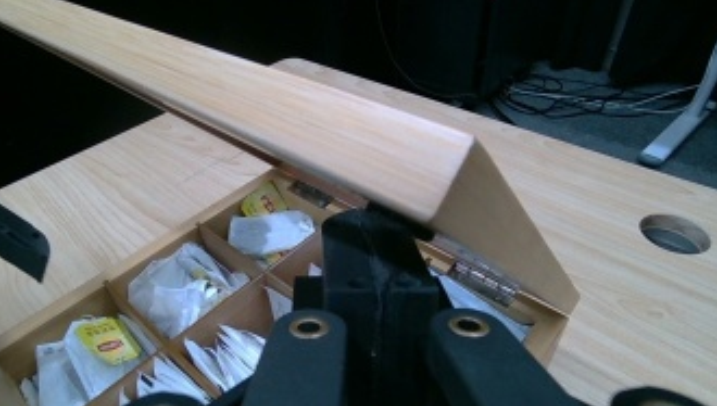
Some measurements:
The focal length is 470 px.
From this vantage point, how far off is the spot at pixel <240, 309>, in cm? Just the number. 27.0
does the spot at pixel <568, 18> sit closer to the lens than the spot at pixel <109, 270> does
Write 1 for yes and 0 for no. 0
Of the spot at pixel <77, 183> and the spot at pixel <116, 246>, which lies nearer to the camera? spot at pixel <116, 246>
Give the depth of the spot at pixel <511, 302> relative to the camera. Report lengths in cm. Just the number. 26.2
Please determine how far apart the spot at pixel <116, 246> and the spot at pixel <240, 309> are. Report lengths in cm. Just the number. 20.0
what depth is the spot at pixel <453, 287> at
Report lengths in cm. Just the number. 27.1
How far from the spot at pixel <77, 183> is the spot at pixel <453, 287>, in cm? Just the number. 41.8
